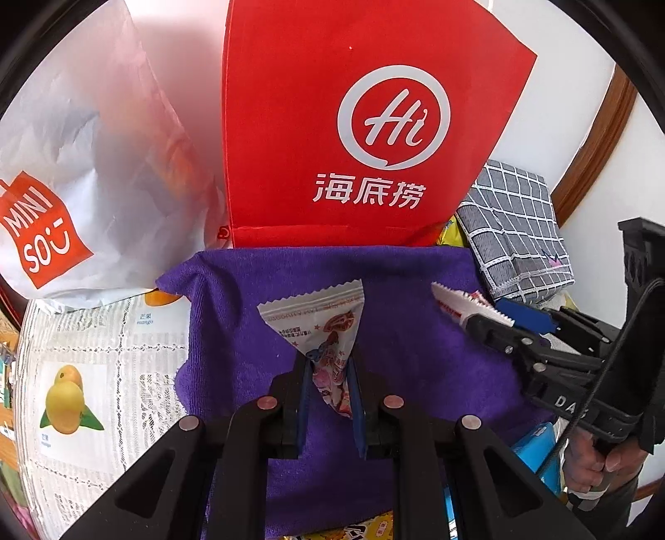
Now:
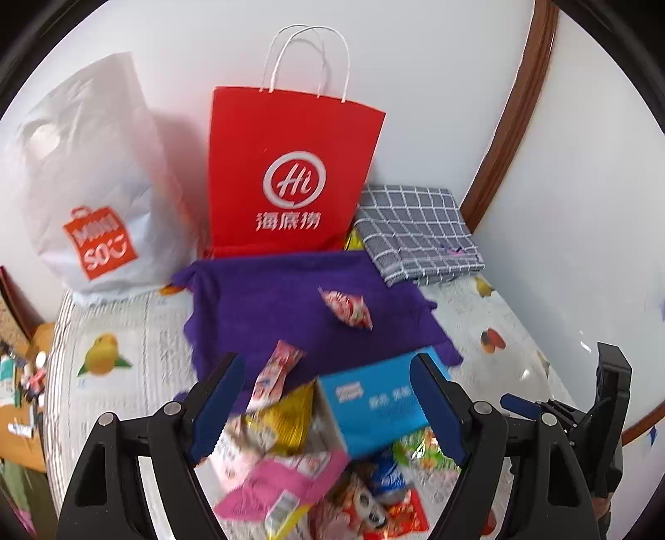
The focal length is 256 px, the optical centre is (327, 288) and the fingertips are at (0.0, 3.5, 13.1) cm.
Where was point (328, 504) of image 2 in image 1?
out of view
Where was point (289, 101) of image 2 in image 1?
out of view
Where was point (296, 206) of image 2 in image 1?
[391, 168]
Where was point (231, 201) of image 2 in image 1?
[268, 143]
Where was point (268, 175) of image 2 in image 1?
[349, 101]
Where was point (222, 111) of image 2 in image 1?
out of view
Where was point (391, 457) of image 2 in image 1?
out of view
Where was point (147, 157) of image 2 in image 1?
[92, 65]
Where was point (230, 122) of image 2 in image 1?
out of view
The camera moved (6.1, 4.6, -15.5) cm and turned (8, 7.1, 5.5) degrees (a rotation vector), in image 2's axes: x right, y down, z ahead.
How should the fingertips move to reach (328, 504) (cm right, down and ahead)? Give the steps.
Same point in image 1: out of view, so can't triangulate
Depth by eye ≈ 16.1 cm
Right of the camera ≈ 0.1 cm
Down from the camera ≈ 18.6 cm
Offset = (right, down, depth) - fingertips = (0.1, 18.6, 16.1) - (0.0, 3.5, 13.1) = (0.1, 15.1, 3.0) cm
Would the fingertips close on that exact spot? no
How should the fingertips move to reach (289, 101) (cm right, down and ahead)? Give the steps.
Same point in image 1: out of view, so can't triangulate
Depth by eye ≈ 23.0 cm
Right of the camera ≈ -4.2 cm
Down from the camera ≈ -21.1 cm
Offset = (right, down, depth) - fingertips = (-4.2, -21.1, 23.0) - (0.0, 3.5, 13.1) = (-4.2, -24.6, 9.9) cm
Would the fingertips close on that exact spot? no
